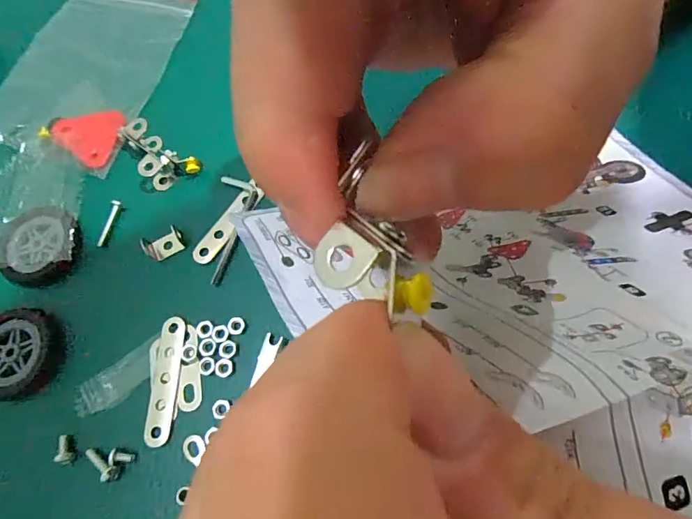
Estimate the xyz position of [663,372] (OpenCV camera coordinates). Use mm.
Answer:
(66, 23, 91)

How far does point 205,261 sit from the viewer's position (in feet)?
0.632

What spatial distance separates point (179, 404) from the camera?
0.566 feet

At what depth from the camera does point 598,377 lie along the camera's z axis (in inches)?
3.45

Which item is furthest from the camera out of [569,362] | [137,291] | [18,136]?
[18,136]

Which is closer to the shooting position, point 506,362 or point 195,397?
point 506,362

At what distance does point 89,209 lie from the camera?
0.680 ft

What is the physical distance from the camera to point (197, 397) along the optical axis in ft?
0.568

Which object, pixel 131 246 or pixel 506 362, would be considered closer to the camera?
pixel 506 362

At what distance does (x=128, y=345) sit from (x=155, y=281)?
2.9 centimetres

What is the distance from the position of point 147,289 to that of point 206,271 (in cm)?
2.8

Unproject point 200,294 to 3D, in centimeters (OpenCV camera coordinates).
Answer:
(-6.2, 1.5, 18.8)

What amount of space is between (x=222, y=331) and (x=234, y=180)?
71 mm

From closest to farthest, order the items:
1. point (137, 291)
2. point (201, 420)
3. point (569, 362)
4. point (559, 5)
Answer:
point (559, 5) → point (569, 362) → point (201, 420) → point (137, 291)

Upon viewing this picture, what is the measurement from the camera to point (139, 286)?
193 mm

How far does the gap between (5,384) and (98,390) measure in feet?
0.128

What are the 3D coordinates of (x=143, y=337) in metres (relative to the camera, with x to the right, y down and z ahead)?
(-0.085, 0.033, 0.184)

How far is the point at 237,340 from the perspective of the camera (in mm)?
178

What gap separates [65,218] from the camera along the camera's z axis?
0.205 metres

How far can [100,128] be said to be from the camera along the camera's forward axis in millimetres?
219

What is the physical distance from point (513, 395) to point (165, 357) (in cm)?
14.4

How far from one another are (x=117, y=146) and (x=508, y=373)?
0.211m
